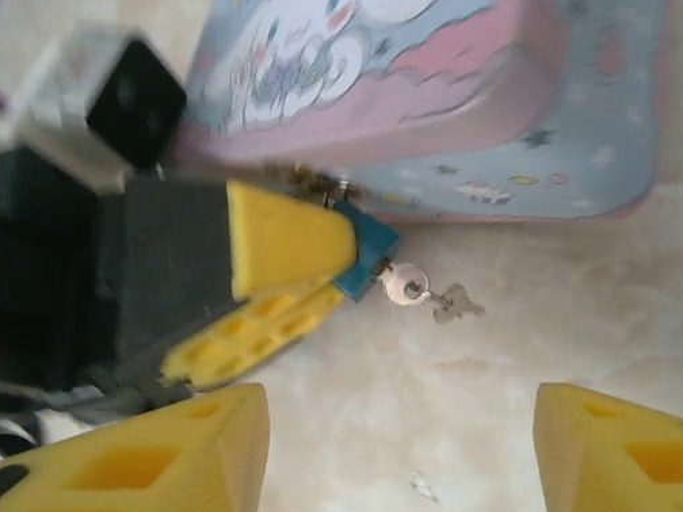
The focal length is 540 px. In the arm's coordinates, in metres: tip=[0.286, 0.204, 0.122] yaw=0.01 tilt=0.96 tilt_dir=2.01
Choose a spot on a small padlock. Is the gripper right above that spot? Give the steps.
Small padlock: at (367, 249)
Spot straight below the gripper: (566, 418)
Gap right in the picture ≈ -0.036 m
Gap up in the picture ≈ 0.047 m
Picture right, in the arm's axes = (cos(yaw), sin(yaw)) = (cos(0.01), sin(0.01)) = (1.000, 0.010)
Picture up, in the arm's axes = (-sin(yaw), cos(yaw)) = (-0.010, 1.000)
Move = gap right · picture right + gap up · picture up = -0.036 · (1.000, 0.010) + 0.047 · (-0.010, 1.000) = (-0.036, 0.047) m
Goal = tip + move = (0.286, 0.204) + (-0.036, 0.047) = (0.250, 0.251) m
Length of the move = √((-0.036)² + 0.047²) = 0.059 m
Lined up (within 0.02 m)? 0.059 ≥ 0.02, so no
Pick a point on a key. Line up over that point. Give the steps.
Key: at (407, 286)
Spot straight below the gripper: (566, 418)
Gap right in the picture ≈ -0.027 m
Gap up in the picture ≈ 0.036 m
Picture right, in the arm's axes = (cos(yaw), sin(yaw)) = (cos(0.01), sin(0.01)) = (1.000, 0.010)
Picture up, in the arm's axes = (-sin(yaw), cos(yaw)) = (-0.010, 1.000)
Move = gap right · picture right + gap up · picture up = -0.027 · (1.000, 0.010) + 0.036 · (-0.010, 1.000) = (-0.027, 0.036) m
Goal = tip + move = (0.286, 0.204) + (-0.027, 0.036) = (0.259, 0.240) m
Length of the move = √((-0.027)² + 0.036²) = 0.045 m
Lined up already (within 0.02 m)? 0.045 ≥ 0.02, so no
